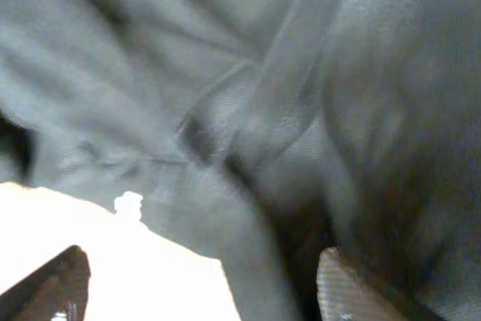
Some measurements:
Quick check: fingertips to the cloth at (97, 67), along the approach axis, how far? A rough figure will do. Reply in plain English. The forward offset of the cloth at (97, 67) from the gripper's fingertips along the approach axis is 0.08 metres.
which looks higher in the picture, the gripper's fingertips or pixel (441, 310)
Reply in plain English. In the picture, the gripper's fingertips appear higher than pixel (441, 310).
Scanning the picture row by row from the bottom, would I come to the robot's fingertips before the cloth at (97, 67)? Yes.
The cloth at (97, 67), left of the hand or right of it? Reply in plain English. For alignment with the cloth at (97, 67), the direction of travel is left.
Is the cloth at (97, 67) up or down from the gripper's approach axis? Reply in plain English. To aim directly at the cloth at (97, 67), the end effector must shift, in its own frame, up.
